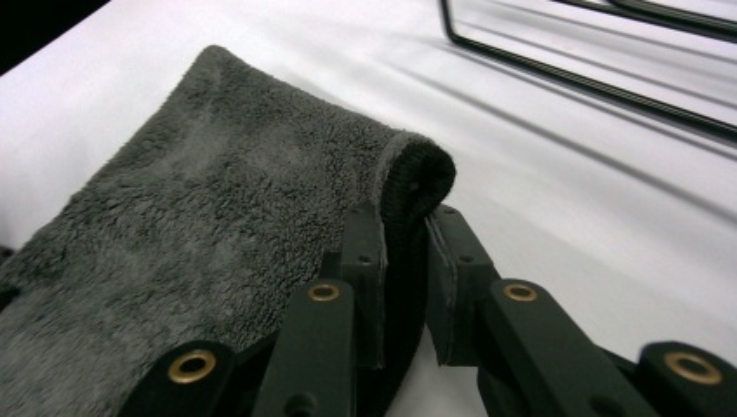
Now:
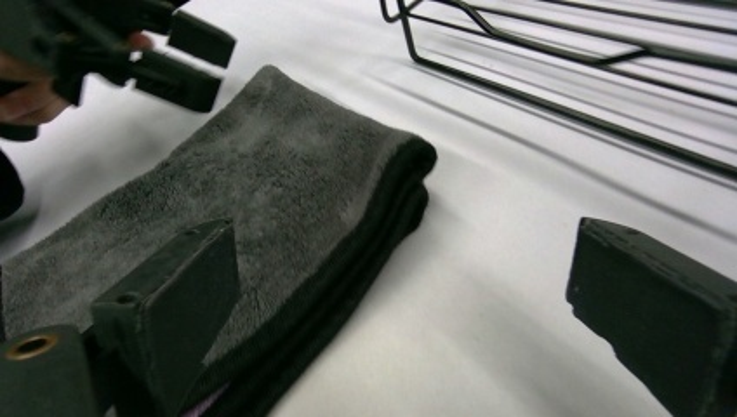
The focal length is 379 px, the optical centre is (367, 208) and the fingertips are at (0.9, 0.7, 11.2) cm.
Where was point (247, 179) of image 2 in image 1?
[203, 224]
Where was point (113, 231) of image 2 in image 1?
[28, 305]
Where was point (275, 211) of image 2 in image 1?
[248, 274]
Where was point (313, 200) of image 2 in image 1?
[305, 257]
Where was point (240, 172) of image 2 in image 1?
[192, 213]
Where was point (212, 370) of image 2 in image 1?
out of view
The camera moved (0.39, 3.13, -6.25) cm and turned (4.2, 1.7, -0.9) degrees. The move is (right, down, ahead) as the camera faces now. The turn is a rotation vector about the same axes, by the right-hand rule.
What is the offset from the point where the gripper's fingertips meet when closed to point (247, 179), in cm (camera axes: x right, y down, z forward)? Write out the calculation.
Match in image 1: (203, 224)
Lens distortion: small
Corrected for the turn = (203, 224) rotated by (-4.2, -1.7, 0.9) degrees = (188, 250)
Shift in y = 250 - 179 = 71 px
Pixels from centre = 250 - 208 = 42 px
Depth = (focal length × move down - pixels from centre × move ahead) / shift = (379 × 3.13 - 42 × (-6.25)) / 71 = (1186.27 - (-262.5)) / 71 = 1448.77 / 71 = 20.4 cm
Right of the camera = (x - centre x) × depth / focal length = (247 - 367) × 20.4 / 379 = -6.5 cm
Down from the camera = (y - centre y) × depth / focal length = (179 - 208) × 20.4 / 379 = -1.6 cm
From the fingertips = (right, down, depth) - fingertips = (-6.5, -1.6, 20.4) - (0.9, 0.7, 11.2) = (-7.4, -2.3, 9.2) cm
Between the fingers? no
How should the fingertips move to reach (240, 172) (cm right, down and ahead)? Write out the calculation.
Match in image 1: (192, 213)
Lens distortion: small
Corrected for the turn = (192, 213) rotated by (-4.2, -1.7, 0.9) degrees = (177, 238)
Shift in y = 238 - 172 = 66 px
Pixels from centre = 238 - 208 = 30 px
Depth = (focal length × move down - pixels from centre × move ahead) / shift = (379 × 3.13 - 30 × (-6.25)) / 66 = (1186.27 - (-187.5)) / 66 = 1373.77 / 66 = 20.8 cm
Right of the camera = (x - centre x) × depth / focal length = (240 - 367) × 20.8 / 379 = -7.0 cm
Down from the camera = (y - centre y) × depth / focal length = (172 - 208) × 20.8 / 379 = -2.0 cm
From the fingertips = (right, down, depth) - fingertips = (-7.0, -2.0, 20.8) - (0.9, 0.7, 11.2) = (-7.9, -2.7, 9.6) cm
Between the fingers? no
